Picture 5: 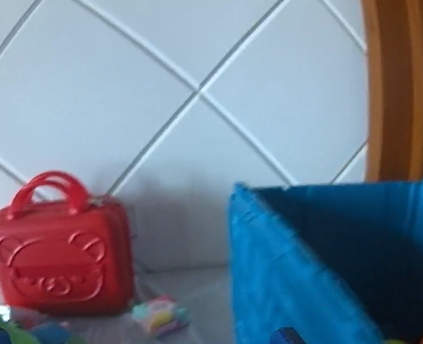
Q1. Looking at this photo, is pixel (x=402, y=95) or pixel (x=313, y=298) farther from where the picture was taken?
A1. Pixel (x=402, y=95).

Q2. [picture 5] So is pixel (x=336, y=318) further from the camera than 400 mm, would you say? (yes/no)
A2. No.

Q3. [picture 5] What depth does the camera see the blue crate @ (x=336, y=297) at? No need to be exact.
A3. Approx. 208 mm.

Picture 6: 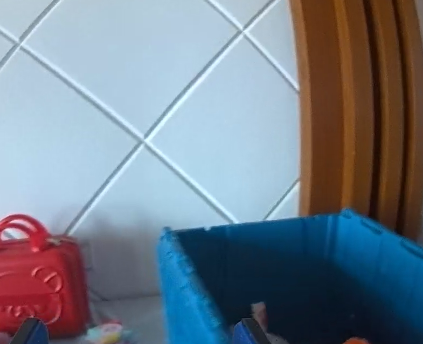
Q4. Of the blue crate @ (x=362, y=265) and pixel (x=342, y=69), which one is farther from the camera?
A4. Pixel (x=342, y=69).

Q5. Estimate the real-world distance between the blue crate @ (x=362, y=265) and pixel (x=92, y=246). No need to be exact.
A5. Approx. 663 mm.

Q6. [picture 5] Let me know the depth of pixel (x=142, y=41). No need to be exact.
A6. Approx. 684 mm.

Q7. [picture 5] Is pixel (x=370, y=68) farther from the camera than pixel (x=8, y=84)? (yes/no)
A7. Yes.

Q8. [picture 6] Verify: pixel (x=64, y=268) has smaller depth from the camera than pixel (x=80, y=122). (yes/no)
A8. Yes.

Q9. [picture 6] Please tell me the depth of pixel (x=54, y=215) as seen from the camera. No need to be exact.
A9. Approx. 784 mm.

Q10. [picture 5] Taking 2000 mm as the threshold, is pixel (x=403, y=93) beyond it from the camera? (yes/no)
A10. No.

